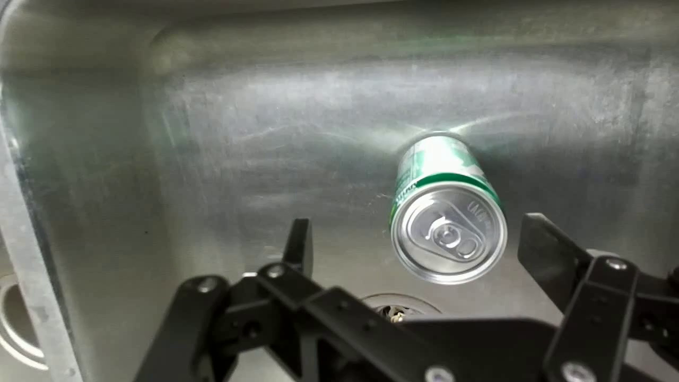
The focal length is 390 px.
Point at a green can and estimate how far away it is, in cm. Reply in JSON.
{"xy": [449, 209], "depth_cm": 18.0}
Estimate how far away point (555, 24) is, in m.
0.235
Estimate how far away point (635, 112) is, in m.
0.241
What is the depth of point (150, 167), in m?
0.273
